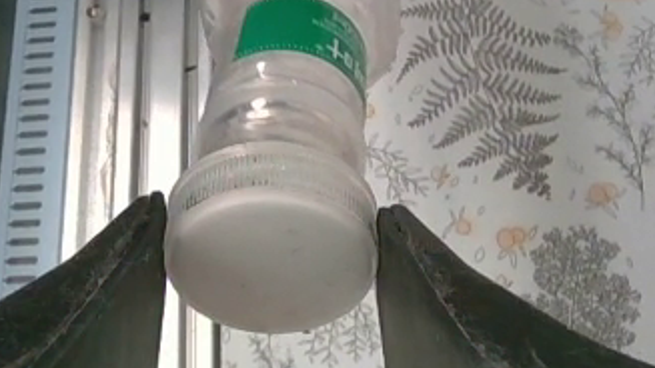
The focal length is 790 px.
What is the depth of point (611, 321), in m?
0.423
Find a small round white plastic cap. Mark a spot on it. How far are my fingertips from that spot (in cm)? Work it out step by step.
Where the fingertips would meet: pixel (273, 220), depth ~ 14.9 cm
Small round white plastic cap: pixel (271, 221), depth ~ 13.6 cm
Forward = object depth - fingertip depth = 13.6 - 14.9 = -1.3 cm
Right of the fingertips ~ 0.0 cm
Down from the fingertips ~ -0.2 cm
Straight-line distance = sqrt(forward**2 + right**2 + down**2) = sqrt((-1.3)**2 + 0.0**2 + (-0.2)**2) = 1.3 cm
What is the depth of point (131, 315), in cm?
10.9
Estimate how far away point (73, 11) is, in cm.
51.5
